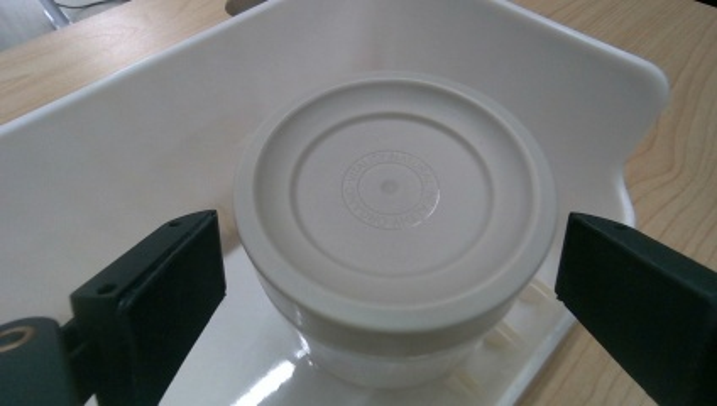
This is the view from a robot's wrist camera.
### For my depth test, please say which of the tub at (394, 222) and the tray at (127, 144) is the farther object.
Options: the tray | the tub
the tray

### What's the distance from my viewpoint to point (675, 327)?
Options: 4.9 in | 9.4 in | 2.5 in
2.5 in

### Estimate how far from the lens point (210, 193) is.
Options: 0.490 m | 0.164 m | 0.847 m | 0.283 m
0.164 m

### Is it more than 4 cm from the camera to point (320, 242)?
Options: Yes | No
Yes

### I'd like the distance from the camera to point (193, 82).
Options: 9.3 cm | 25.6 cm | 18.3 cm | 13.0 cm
13.0 cm

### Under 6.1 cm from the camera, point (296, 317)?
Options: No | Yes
No

